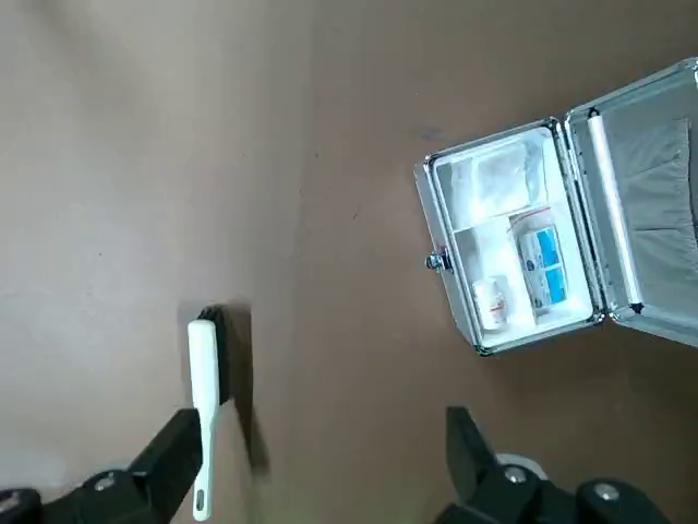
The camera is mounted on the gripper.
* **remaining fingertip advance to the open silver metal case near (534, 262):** 36.1 centimeters
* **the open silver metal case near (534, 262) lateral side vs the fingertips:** right
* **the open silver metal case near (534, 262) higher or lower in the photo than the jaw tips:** higher
